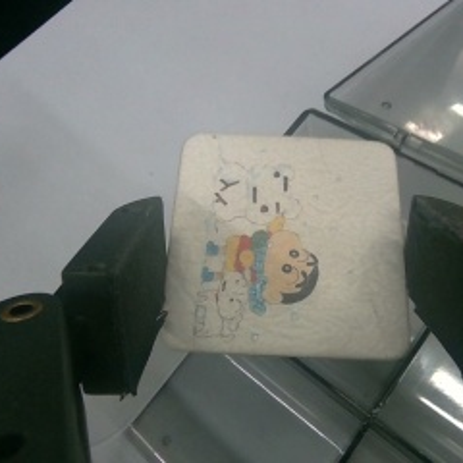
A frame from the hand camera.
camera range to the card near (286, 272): 8.7 cm.
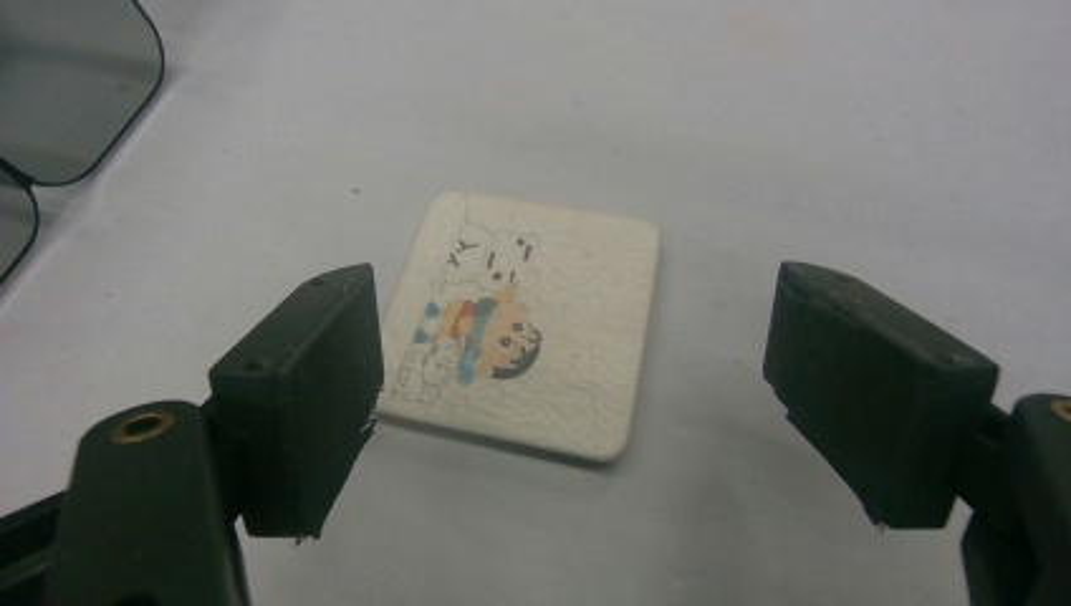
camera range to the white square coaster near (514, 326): 12.0 cm.
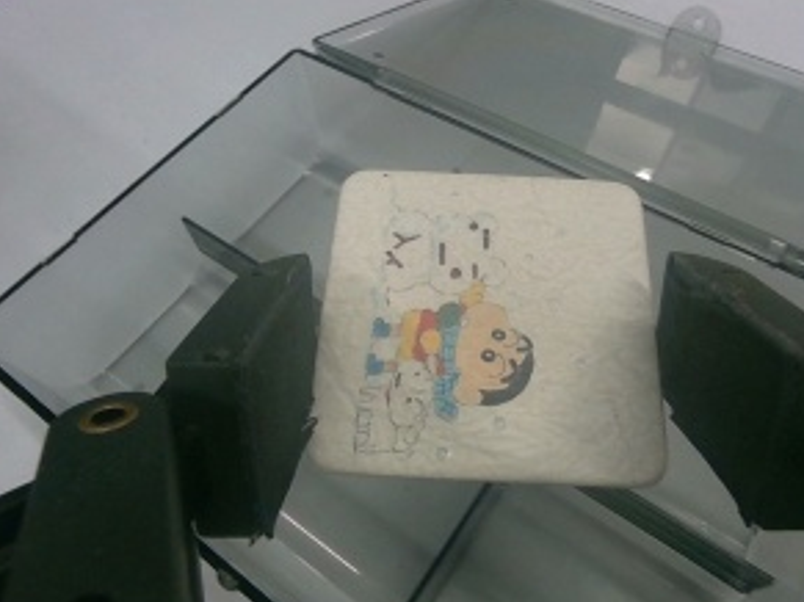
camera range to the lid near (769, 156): 21.1 cm.
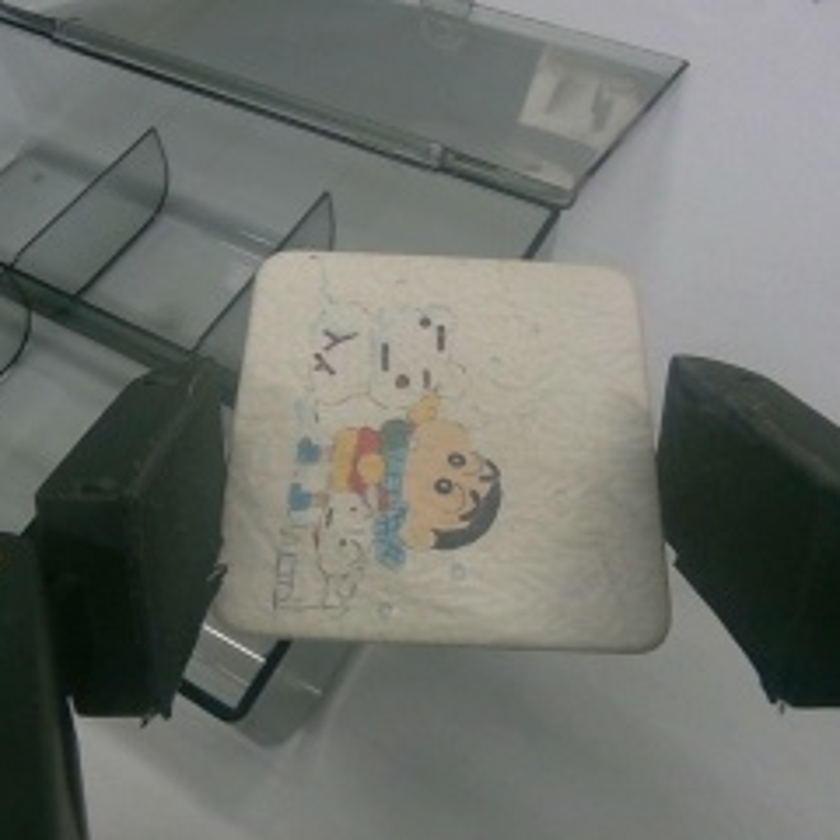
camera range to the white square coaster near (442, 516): 8.7 cm.
